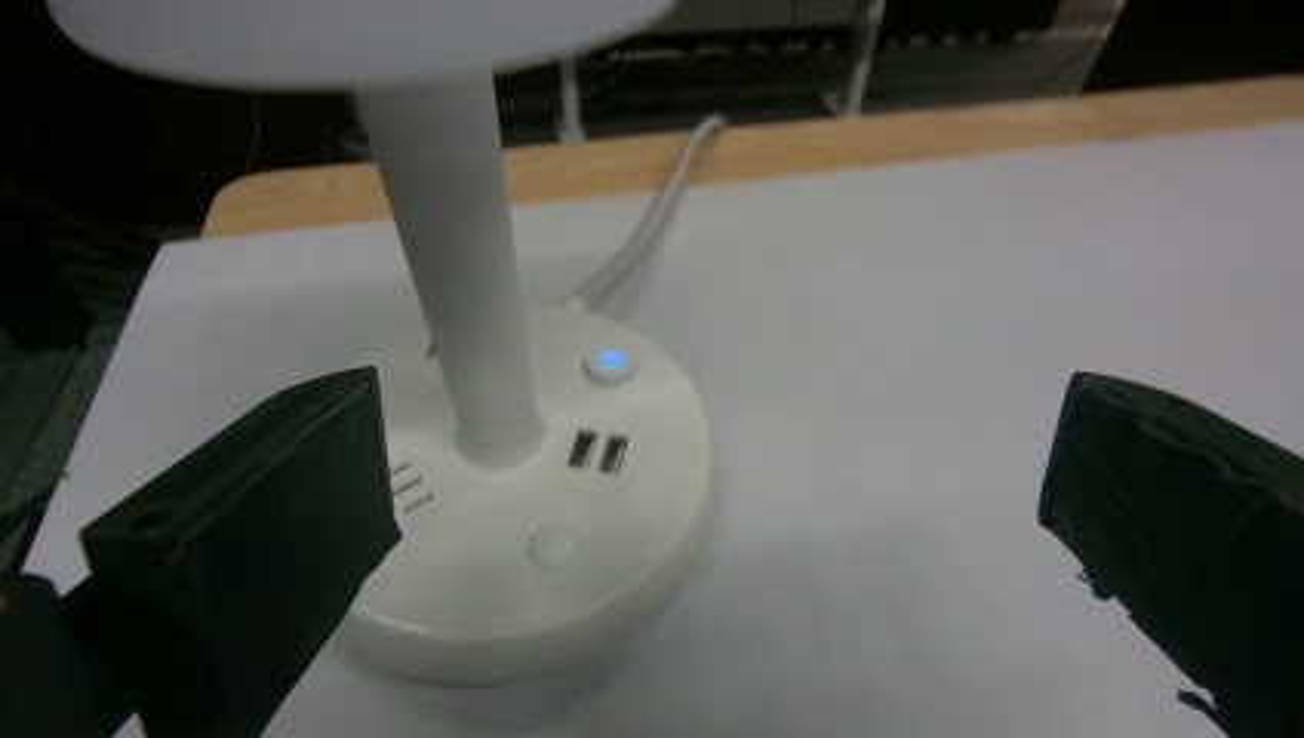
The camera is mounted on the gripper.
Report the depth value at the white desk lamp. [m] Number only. 0.179
